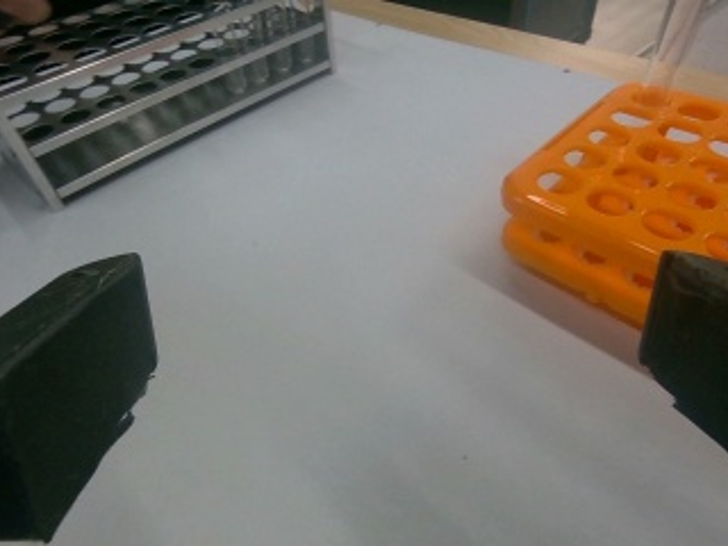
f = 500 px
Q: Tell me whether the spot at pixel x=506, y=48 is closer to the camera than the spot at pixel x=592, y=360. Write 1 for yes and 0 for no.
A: 0
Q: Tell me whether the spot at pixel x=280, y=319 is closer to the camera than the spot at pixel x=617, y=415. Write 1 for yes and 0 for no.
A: 0
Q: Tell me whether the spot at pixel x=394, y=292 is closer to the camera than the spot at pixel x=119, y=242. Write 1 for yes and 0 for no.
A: 1
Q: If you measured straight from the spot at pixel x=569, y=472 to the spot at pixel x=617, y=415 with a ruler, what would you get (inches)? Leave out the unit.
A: 1.2
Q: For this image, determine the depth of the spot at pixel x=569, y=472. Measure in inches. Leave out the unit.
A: 6.8
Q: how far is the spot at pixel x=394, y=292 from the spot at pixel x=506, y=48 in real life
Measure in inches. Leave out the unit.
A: 13.6
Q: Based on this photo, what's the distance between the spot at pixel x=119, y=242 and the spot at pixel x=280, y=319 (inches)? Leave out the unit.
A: 4.7
